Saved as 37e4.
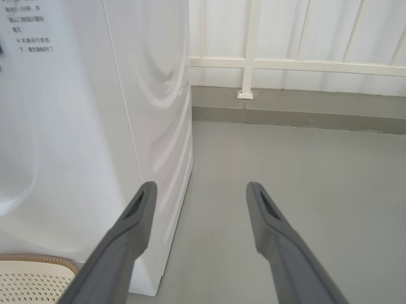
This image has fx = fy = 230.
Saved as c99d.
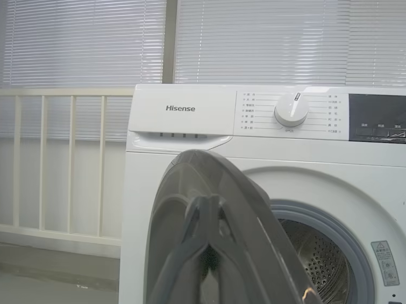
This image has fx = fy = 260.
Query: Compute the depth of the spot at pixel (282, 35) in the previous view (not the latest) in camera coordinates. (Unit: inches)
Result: 42.3
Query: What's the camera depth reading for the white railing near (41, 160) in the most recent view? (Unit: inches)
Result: 60.0
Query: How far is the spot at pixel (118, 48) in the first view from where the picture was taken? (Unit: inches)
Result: 8.5
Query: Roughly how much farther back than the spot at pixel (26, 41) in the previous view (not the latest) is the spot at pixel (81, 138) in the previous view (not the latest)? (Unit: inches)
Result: 1.9
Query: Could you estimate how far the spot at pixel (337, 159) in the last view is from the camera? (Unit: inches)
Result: 17.3
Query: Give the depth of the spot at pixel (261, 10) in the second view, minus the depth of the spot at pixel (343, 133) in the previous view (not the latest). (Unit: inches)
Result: 13.2
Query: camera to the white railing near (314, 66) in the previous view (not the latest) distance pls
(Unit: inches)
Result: 41.9
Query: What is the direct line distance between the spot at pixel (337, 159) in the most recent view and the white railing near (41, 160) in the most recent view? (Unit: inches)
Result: 62.5
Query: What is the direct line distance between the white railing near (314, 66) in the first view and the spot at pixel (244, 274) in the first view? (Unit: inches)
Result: 37.9
